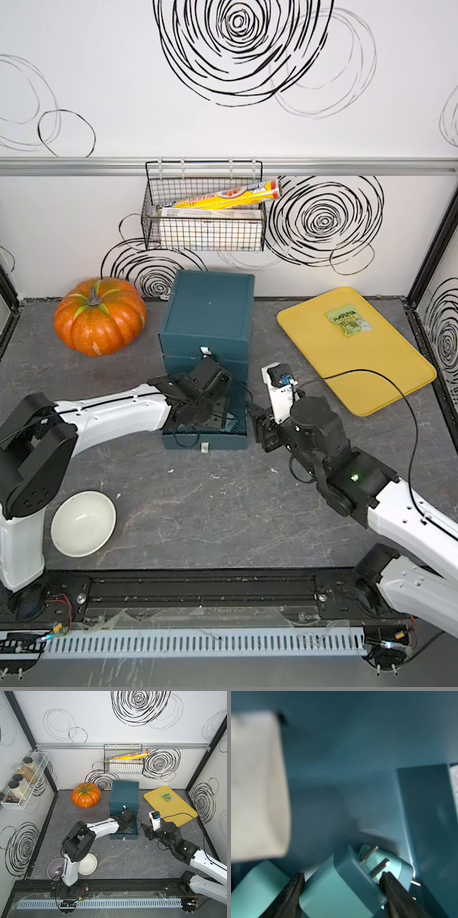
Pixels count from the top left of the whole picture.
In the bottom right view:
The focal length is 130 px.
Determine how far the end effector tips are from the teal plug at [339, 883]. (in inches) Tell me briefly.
The teal plug at [339, 883] is 0.9 inches away.
